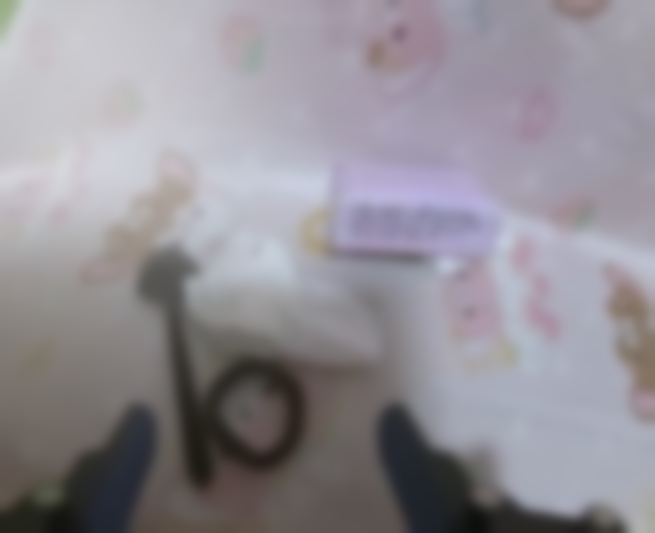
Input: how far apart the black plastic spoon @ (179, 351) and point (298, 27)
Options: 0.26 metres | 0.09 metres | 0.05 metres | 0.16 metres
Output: 0.16 metres
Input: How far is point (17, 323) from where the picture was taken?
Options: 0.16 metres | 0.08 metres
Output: 0.16 metres
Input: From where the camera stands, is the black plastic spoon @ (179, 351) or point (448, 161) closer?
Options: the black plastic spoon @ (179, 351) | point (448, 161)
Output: the black plastic spoon @ (179, 351)
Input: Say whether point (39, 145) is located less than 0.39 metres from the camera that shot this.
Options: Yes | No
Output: Yes
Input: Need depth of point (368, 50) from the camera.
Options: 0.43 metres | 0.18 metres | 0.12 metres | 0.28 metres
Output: 0.18 metres
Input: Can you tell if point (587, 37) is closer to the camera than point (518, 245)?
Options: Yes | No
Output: Yes
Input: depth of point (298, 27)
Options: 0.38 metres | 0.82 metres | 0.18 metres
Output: 0.18 metres
